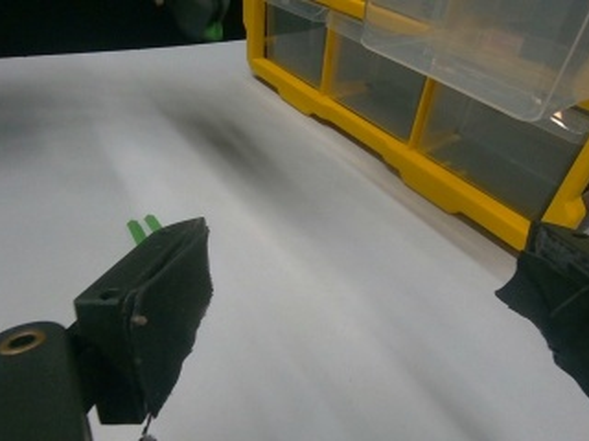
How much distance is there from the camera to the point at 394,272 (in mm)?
255

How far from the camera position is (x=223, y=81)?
0.47m

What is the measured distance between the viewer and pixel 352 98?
0.37 m

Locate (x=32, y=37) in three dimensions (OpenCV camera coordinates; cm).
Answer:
(-31.1, -21.8, 49.6)

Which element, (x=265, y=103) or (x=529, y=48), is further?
(x=265, y=103)

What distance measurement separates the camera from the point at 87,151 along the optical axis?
339 millimetres

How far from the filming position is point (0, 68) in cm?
45.1

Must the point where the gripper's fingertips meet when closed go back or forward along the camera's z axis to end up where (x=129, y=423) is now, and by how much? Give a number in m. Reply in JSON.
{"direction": "back", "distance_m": 0.039}

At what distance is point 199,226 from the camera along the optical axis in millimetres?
94

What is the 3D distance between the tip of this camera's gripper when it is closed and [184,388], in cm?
12.6

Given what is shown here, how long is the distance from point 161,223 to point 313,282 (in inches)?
4.47

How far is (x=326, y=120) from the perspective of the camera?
1.356ft

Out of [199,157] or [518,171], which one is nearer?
[518,171]

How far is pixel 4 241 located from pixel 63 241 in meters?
0.03

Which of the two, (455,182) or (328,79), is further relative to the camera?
(328,79)

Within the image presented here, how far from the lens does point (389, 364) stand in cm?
20.4

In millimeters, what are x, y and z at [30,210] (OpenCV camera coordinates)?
(-177, -7, 280)

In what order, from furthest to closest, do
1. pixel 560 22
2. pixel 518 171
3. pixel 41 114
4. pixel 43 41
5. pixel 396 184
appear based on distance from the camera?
pixel 43 41 > pixel 41 114 > pixel 396 184 > pixel 518 171 > pixel 560 22

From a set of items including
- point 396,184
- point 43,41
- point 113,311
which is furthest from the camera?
point 43,41

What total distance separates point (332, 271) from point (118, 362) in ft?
0.63

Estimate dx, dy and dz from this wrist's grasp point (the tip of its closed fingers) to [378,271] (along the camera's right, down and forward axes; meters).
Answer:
(0.037, 0.024, 0.144)

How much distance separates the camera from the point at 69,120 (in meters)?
0.38

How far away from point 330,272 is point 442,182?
0.12 m

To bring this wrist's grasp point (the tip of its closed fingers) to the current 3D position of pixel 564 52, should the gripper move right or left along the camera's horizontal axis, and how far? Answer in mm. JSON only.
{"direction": "right", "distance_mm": 89}

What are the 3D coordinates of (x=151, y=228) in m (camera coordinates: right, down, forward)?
(-0.094, 0.006, 0.272)

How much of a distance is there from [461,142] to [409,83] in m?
0.06

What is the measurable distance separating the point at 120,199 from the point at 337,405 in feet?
0.68
